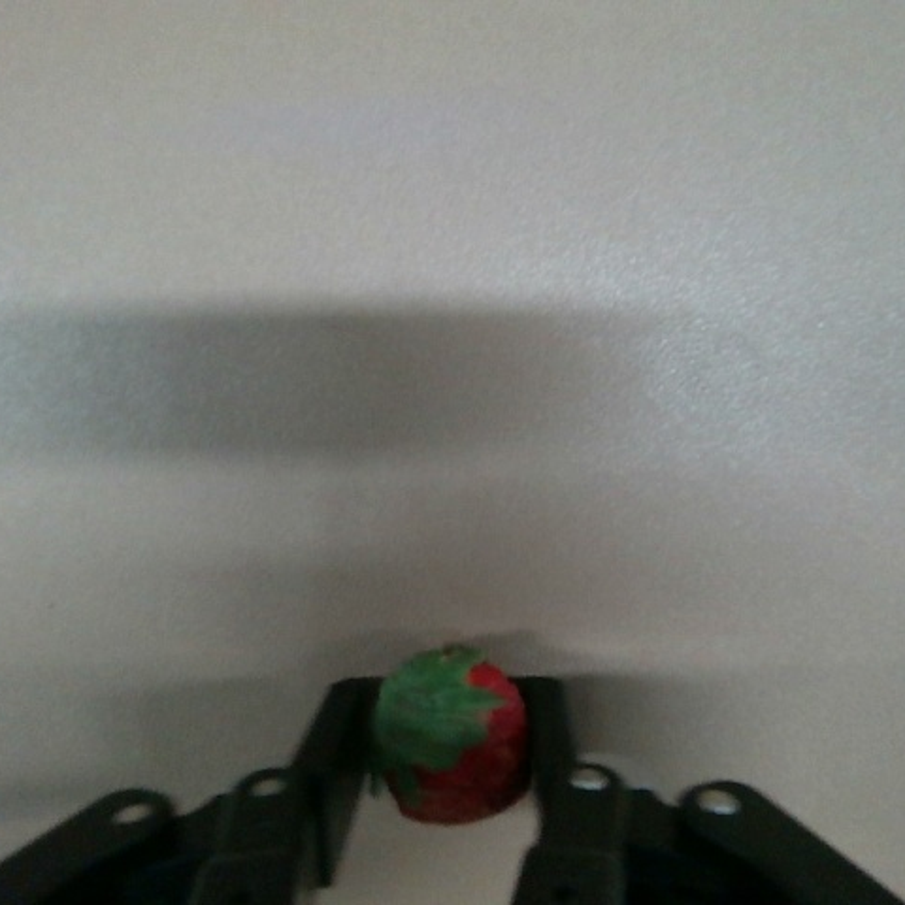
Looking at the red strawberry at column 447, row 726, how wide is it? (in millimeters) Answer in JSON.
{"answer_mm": 28}

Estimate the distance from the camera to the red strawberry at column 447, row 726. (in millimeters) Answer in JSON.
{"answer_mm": 129}

